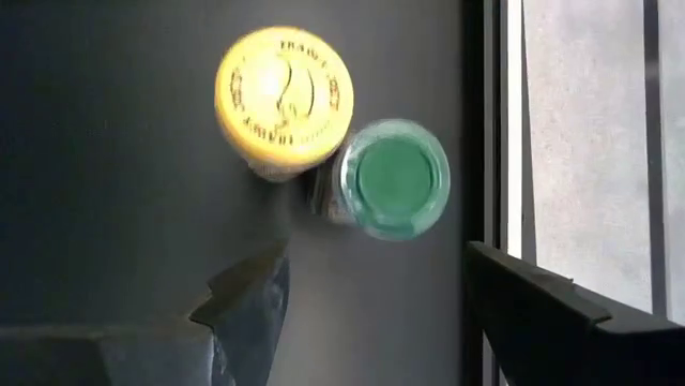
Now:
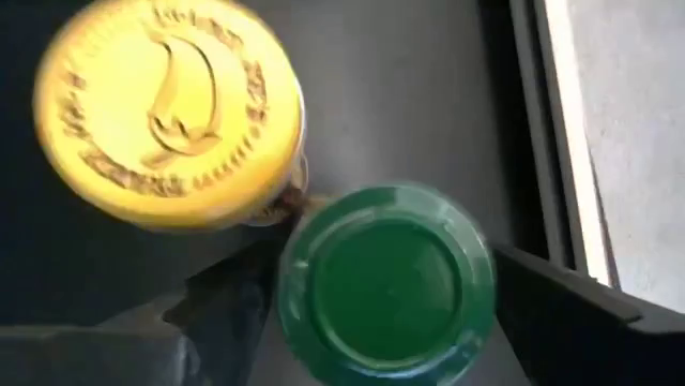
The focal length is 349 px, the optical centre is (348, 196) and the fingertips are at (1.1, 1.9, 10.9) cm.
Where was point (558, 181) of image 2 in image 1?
[497, 178]
